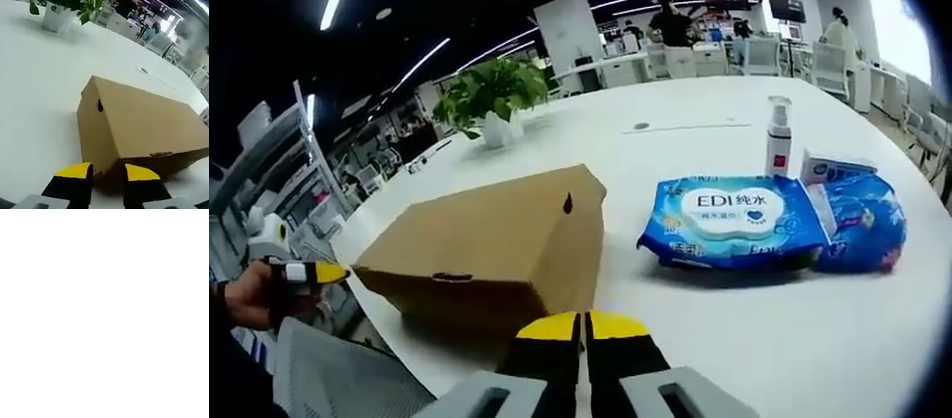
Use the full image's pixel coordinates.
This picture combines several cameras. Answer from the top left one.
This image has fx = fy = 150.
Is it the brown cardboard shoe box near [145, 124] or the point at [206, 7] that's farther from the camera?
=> Checking the brown cardboard shoe box near [145, 124] against the point at [206, 7], the farther from the camera turns out to be the point at [206, 7].
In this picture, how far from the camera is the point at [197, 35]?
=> Judging by eye, the point at [197, 35] is 4447 mm from the camera.
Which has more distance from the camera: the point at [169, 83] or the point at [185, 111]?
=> Comparing how far the point at [185, 111] and the point at [169, 83] are from the camera, the farther is the point at [169, 83].
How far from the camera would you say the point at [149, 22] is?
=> The distance between the lens and the point at [149, 22] is 2764 mm.
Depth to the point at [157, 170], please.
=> The depth of the point at [157, 170] is 195 mm.
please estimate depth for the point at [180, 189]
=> The camera sees the point at [180, 189] at a depth of 250 mm.
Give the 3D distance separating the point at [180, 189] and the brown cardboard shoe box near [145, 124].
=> The point at [180, 189] and the brown cardboard shoe box near [145, 124] sit about 211 mm from each other.
